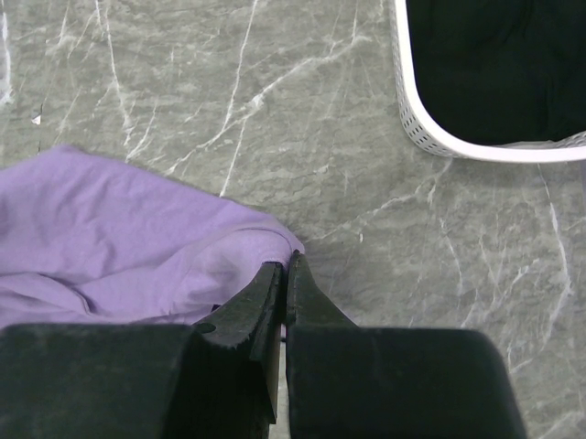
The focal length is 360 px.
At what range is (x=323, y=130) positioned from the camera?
0.40m

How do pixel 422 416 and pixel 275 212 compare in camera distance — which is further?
pixel 275 212

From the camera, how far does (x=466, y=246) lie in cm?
39.1

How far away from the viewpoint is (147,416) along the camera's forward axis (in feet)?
0.10

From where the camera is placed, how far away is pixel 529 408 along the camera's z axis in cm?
37.6

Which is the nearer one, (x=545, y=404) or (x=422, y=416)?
(x=422, y=416)

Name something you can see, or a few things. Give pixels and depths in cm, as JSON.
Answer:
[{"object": "lavender shirt", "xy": [136, 238], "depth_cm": 36.8}]

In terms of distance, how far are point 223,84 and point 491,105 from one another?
11.39 inches

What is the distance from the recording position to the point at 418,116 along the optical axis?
1.021ft

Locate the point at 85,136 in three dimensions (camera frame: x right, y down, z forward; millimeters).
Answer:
(-227, -86, 378)

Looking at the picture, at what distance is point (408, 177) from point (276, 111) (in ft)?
0.53

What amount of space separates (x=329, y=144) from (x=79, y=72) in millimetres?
282

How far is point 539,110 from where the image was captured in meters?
0.38

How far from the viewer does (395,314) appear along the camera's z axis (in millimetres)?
378

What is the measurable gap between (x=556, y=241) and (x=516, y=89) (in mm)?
174

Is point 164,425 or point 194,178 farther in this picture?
point 194,178

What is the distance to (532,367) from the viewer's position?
38.1 centimetres

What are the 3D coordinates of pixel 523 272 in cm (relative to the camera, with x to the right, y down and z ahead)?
(24.4, 6.0, 39.2)
